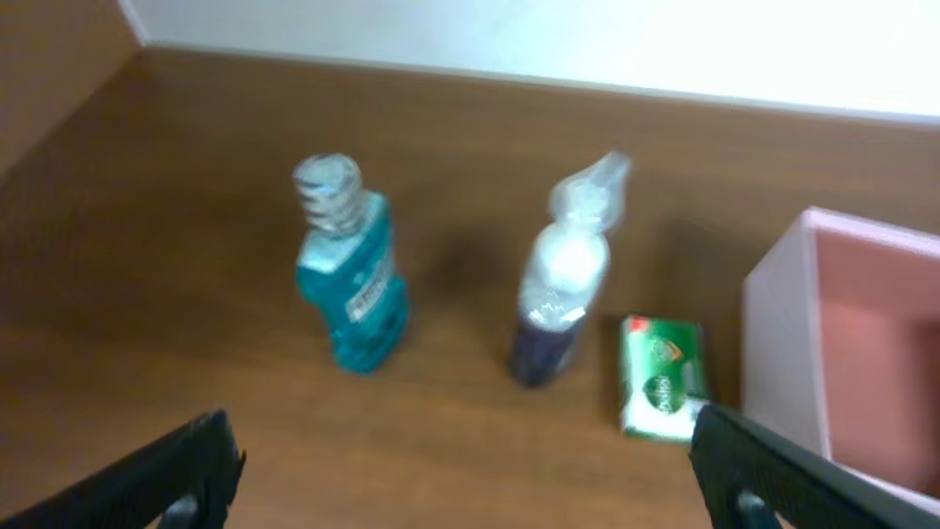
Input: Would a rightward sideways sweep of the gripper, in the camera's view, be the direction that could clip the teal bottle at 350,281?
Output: no
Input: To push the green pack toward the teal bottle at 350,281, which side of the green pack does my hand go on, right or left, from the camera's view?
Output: right
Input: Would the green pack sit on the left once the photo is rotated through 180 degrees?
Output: yes
